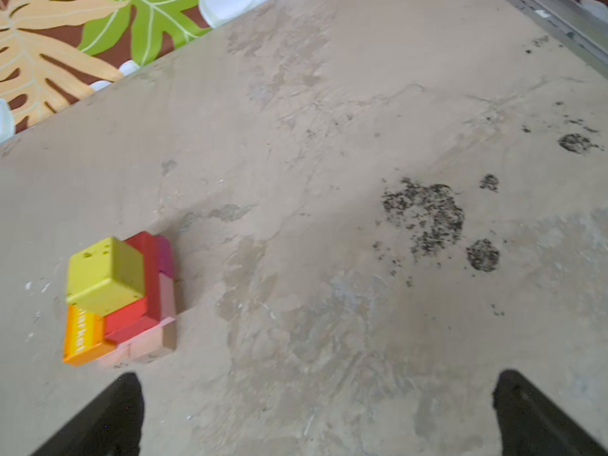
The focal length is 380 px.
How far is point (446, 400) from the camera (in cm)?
19.4
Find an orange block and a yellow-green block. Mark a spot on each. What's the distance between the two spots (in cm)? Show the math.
Orange block: pixel (86, 342), depth ≈ 22.5 cm
Yellow-green block: pixel (104, 280), depth ≈ 20.6 cm
Gap across the image ≈ 4.5 cm
Depth gap = 22.5 − 20.6 = 1.9 cm
Distance = √(gap across the image² + depth gap²) = √(4.5² + 1.9²) = 4.9 cm
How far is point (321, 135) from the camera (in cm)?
31.5
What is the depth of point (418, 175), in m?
0.267
